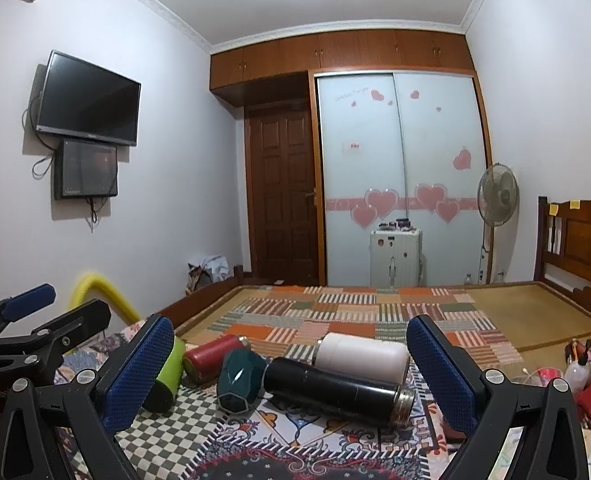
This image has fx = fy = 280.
Along the viewing direction, how far away is the spot at 391,35?

About 6 feet

Tell me the distance from the viewpoint to the spot at 279,58.

About 7 feet

Estimate how far the spot at 362,45 lies from the spot at 270,93 in the physical scene.

About 4 feet

Depth of the spot at 143,279 from the viewer?

About 5 feet

Does the camera see the spot at 270,93 at a greater distance than the spot at 362,45? True or false?

True

